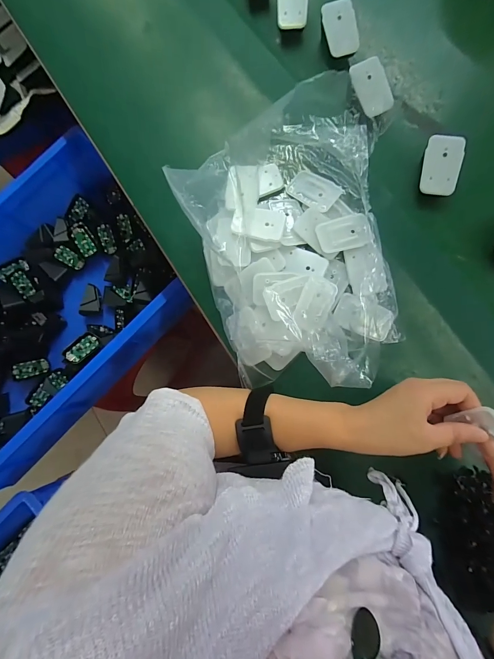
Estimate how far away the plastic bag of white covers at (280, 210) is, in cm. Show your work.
Opposite edges: (266, 110), (370, 388)
True size: about 37.5 cm
Size in pixels = sqrt((370 - 266)^2 + (388 - 110)^2) = 297 px
Focal length: about 310 px
Depth = focal length * true size / size in pixels = 310 * 37.5 / 297 = 39.1 cm
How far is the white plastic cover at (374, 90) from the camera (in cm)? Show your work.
Opposite edges: (362, 61), (382, 113)
True size: about 7.6 cm
Size in pixels = sqrt((382 - 362)^2 + (113 - 61)^2) = 56 px
Depth = focal length * true size / size in pixels = 310 * 7.6 / 56 = 42.1 cm
